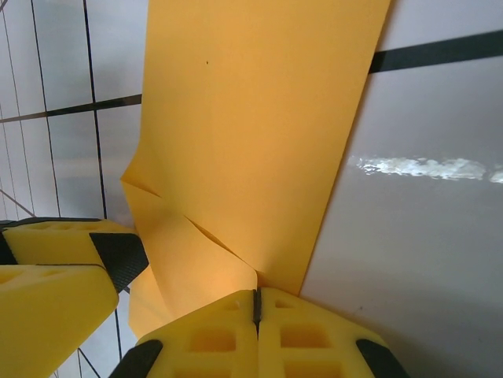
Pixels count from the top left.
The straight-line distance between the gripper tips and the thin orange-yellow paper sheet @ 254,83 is 6.5 cm.
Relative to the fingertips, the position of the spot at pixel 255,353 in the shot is lower.
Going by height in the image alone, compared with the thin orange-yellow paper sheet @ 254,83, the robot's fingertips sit lower.
